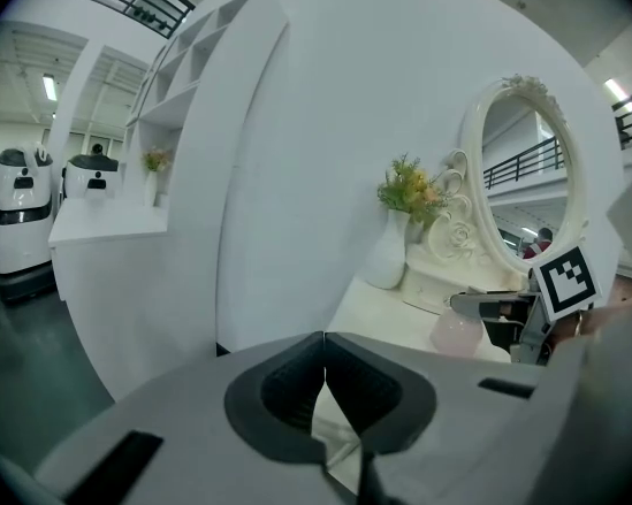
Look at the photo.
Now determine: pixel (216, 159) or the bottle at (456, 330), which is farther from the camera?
Pixel (216, 159)
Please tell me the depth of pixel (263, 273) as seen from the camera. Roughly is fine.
Approximately 26 inches
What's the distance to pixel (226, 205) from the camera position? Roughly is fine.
Approximately 26 inches
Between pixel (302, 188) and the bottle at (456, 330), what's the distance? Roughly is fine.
Approximately 22 inches
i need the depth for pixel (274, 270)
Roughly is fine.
Approximately 25 inches
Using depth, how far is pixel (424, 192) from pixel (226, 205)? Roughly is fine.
Approximately 28 inches
